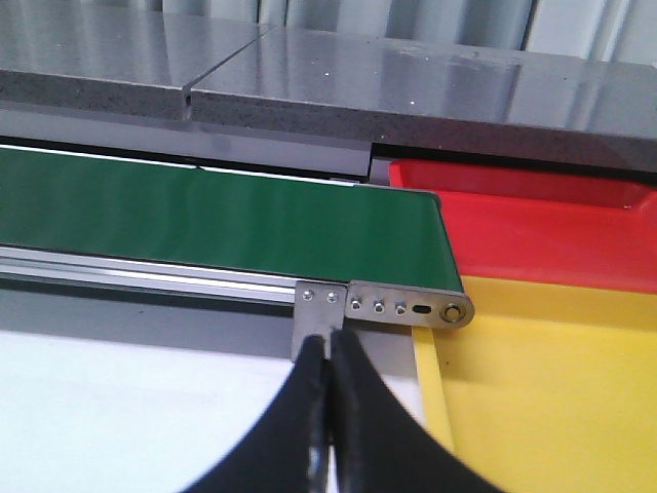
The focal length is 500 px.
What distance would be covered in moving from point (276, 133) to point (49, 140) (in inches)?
11.51

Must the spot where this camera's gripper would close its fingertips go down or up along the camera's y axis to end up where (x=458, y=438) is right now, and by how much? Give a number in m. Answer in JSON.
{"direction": "down", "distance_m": 0.091}

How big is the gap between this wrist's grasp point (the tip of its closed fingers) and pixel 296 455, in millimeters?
49

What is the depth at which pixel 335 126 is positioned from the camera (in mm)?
597

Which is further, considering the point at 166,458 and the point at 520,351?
the point at 520,351

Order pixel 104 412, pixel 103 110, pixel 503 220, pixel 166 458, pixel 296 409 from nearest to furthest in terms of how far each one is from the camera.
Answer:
pixel 296 409 → pixel 166 458 → pixel 104 412 → pixel 503 220 → pixel 103 110

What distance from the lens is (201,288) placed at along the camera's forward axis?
12.87 inches

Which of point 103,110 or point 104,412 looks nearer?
point 104,412

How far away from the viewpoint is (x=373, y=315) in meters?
0.33

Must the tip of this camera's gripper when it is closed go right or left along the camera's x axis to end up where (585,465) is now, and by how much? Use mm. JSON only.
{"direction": "right", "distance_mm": 149}

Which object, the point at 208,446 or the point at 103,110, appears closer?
the point at 208,446

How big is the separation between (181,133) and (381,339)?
0.39 meters

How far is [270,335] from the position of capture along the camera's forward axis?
377mm

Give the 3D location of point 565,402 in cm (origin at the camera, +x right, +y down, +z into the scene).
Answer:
(16.0, 11.1, 33.9)

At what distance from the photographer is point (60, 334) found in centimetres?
35.9

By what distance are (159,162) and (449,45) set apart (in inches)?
28.00

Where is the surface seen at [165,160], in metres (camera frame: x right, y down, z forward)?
(-0.205, -0.095, 0.652)

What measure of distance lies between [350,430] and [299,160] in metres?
0.58

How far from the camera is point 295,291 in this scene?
0.33 meters

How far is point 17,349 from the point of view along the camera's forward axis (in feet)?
1.13

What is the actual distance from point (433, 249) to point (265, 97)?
323mm

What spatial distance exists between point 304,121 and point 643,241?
39.8 cm

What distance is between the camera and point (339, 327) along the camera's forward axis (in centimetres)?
33.5

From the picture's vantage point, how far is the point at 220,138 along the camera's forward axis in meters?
0.63

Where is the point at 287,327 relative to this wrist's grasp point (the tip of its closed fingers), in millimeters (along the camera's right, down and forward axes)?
(-31, 39, 269)

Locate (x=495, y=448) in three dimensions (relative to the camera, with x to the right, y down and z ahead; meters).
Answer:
(0.101, 0.127, 0.303)

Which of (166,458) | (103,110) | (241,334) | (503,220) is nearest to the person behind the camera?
(166,458)
